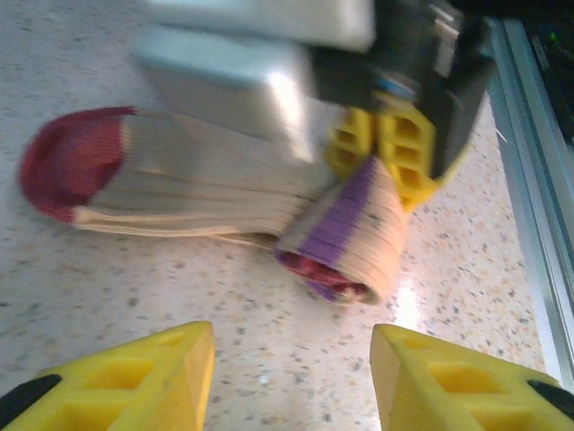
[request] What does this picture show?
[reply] A robot arm with yellow fingers is gripping a beige sock with red and purple parts on a speckled surface, while another yellow gripper is open in the foreground.
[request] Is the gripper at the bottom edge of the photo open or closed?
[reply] Open
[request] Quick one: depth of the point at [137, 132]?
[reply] 177 millimetres
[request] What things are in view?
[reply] A sock, two yellow-fingered grippers, a speckled surface and a metal rail
